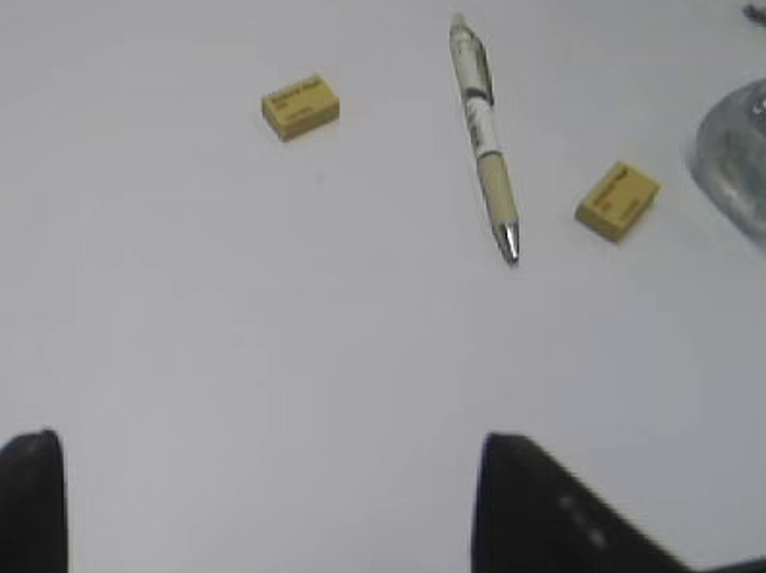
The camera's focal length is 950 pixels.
object width the eraser near (x=296, y=109): 0.034 meters
the eraser near (x=296, y=109)–the pen near (x=471, y=70) distance: 0.088 meters
camera-to-pen distance: 0.456 meters
